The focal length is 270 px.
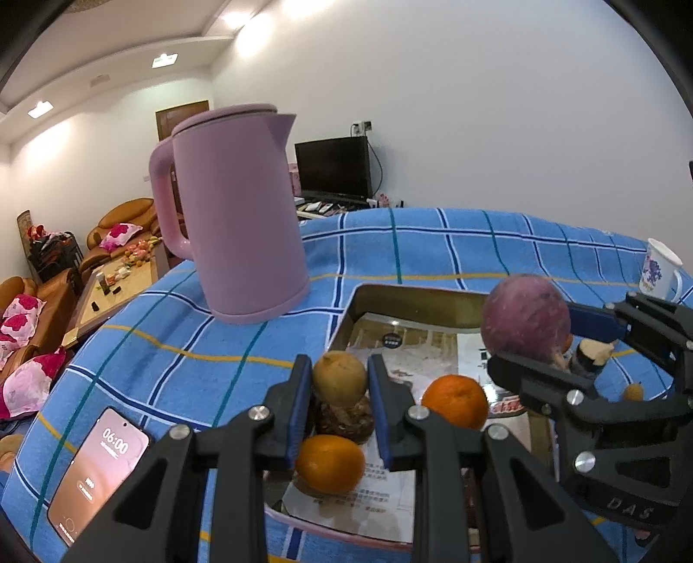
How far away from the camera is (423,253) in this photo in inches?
13.51

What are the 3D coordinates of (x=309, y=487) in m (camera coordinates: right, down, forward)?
(-0.019, 0.118, 0.131)

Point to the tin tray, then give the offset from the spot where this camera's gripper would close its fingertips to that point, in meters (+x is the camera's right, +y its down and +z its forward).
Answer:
[347, 318], offset (0.006, -0.016, 0.084)

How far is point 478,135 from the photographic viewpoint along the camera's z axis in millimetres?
1090

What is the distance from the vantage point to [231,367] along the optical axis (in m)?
0.22

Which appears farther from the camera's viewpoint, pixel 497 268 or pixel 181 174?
pixel 497 268

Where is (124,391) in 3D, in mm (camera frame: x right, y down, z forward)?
(-211, 94, 182)

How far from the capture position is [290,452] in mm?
67

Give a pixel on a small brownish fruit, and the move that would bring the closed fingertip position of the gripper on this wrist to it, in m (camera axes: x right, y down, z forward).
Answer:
(340, 377), offset (0.001, 0.000, -0.022)

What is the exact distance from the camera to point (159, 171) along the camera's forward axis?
23.9cm

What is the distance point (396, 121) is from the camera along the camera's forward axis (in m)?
1.39

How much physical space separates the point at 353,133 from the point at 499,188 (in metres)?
1.07

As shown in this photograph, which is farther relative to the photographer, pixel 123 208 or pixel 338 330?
pixel 123 208

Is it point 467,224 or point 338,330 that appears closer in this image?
point 338,330

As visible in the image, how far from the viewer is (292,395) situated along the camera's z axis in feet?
0.29

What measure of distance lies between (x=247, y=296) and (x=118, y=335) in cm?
17.0

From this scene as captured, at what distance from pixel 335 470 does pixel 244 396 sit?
107 millimetres

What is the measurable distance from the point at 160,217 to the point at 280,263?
180mm

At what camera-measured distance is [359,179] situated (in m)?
1.68
